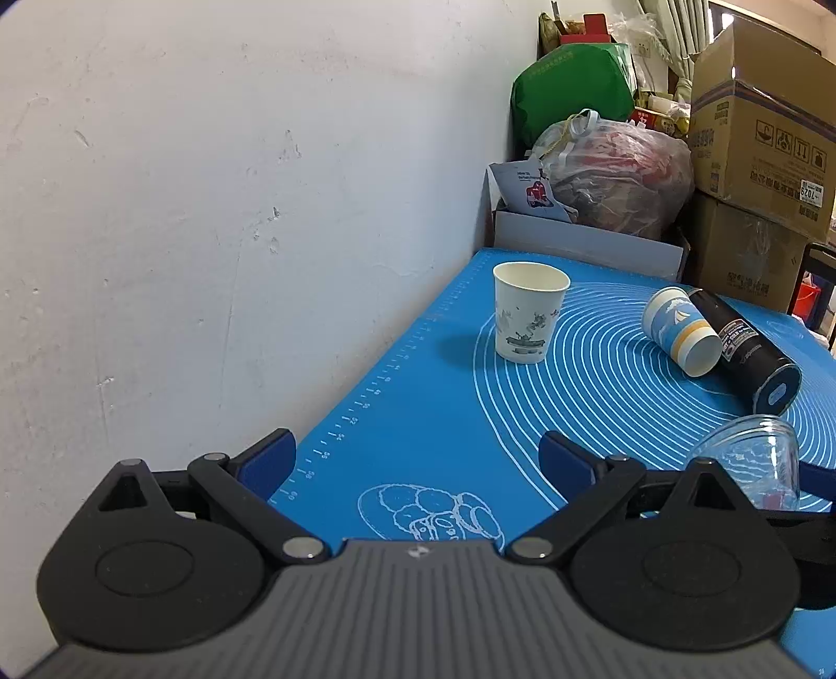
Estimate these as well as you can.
Between the plastic bag at (625,177) and the white paper cup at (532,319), the bigger one in real life is the plastic bag.
the depth move for the black cylinder to reach the plastic bag at (625,177), relative to the camera, is farther
The white paper cup, as compared with the black cylinder, is found further to the left in the image.
Pushing the plastic bag at (625,177) to the white paper cup moves it, in depth from the camera, closer
